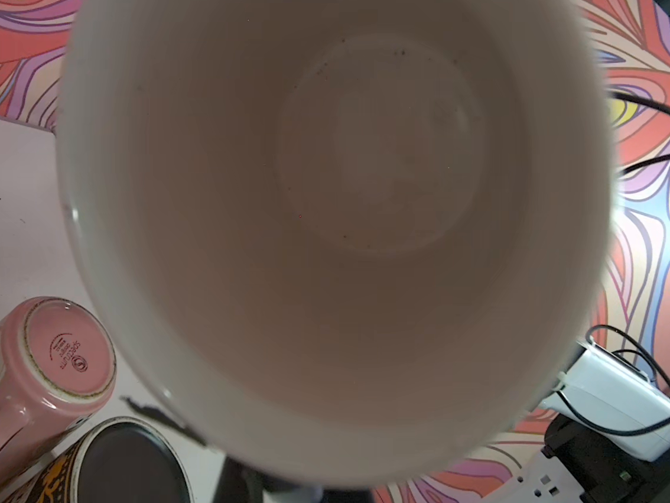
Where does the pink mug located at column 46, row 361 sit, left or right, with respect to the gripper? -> That's left.
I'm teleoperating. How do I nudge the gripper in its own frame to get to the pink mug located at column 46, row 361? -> You'd move 14.8 centimetres to the left, 10.9 centimetres down and 12.1 centimetres forward.
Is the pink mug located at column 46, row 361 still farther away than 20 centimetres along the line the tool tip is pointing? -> No
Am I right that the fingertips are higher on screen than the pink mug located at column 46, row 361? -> No.
